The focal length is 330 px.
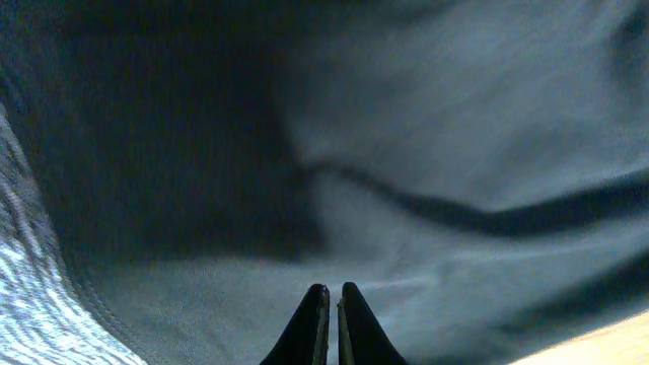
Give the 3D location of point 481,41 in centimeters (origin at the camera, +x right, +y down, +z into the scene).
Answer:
(5.5, -5.0, 11.6)

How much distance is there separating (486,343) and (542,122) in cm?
11.4

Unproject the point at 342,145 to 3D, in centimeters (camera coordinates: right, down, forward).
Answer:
(0.5, -1.3, 11.7)

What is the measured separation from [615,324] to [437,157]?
0.167m

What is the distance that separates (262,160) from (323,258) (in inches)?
1.83

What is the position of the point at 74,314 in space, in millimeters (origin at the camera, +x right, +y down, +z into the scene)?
(-89, 46, 115)

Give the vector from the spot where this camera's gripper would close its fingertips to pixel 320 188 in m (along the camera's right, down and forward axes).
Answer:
(-0.001, -0.032, 0.026)

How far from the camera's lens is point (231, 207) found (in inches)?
4.54

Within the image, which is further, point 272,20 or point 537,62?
point 537,62

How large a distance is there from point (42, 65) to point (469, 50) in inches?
5.20

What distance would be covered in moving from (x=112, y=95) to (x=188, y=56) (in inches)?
0.99

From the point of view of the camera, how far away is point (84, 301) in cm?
11.4

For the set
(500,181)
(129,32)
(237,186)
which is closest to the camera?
(129,32)

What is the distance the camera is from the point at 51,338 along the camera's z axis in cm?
11.5

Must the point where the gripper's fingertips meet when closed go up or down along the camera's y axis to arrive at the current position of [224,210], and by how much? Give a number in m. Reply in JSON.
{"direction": "up", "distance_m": 0.024}

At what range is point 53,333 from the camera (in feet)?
0.378

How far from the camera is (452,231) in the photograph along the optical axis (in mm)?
141

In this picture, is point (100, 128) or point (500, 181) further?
point (500, 181)

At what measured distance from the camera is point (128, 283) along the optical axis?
0.116 m

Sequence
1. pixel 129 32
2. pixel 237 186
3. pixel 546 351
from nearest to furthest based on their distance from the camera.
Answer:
pixel 129 32
pixel 237 186
pixel 546 351

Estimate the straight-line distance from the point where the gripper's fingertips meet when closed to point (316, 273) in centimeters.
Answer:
3.7

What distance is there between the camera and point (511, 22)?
116mm

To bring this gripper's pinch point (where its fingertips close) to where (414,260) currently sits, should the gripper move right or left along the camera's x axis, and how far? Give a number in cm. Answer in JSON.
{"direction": "right", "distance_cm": 3.8}

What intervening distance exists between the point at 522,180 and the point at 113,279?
165 millimetres

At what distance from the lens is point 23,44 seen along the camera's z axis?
0.285 feet

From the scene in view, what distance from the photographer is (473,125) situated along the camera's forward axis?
0.126 metres

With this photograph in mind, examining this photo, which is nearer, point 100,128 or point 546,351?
point 100,128
